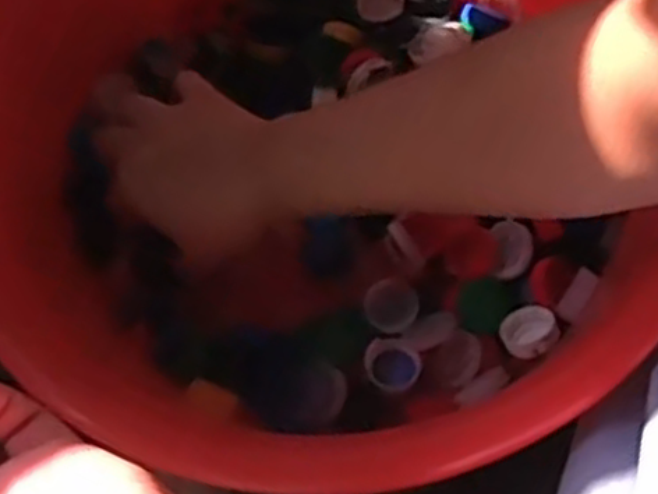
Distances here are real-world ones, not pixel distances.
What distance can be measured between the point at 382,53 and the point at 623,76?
10.15 inches

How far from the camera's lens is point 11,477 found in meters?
0.27

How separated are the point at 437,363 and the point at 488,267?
0.199 ft

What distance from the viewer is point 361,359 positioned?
54.6cm

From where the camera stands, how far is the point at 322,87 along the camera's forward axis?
1.919 feet

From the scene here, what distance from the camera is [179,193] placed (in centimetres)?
46.8

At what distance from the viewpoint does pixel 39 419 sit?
292mm

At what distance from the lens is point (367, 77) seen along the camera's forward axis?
1.869 feet

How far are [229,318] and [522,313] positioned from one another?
168 mm

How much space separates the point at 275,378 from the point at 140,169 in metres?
0.14

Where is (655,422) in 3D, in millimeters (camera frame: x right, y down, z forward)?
(133, 71, 388)

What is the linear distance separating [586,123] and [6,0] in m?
0.35

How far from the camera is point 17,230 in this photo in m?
0.49

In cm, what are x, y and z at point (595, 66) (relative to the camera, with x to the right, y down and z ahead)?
(9.6, -6.5, 34.2)

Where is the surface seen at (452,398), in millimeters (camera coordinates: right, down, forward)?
(66, 81, 513)

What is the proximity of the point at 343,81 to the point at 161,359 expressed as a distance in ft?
0.65

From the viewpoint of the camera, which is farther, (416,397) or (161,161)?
(416,397)

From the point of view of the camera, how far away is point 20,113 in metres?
0.54

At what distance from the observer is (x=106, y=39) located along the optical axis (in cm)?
60.3
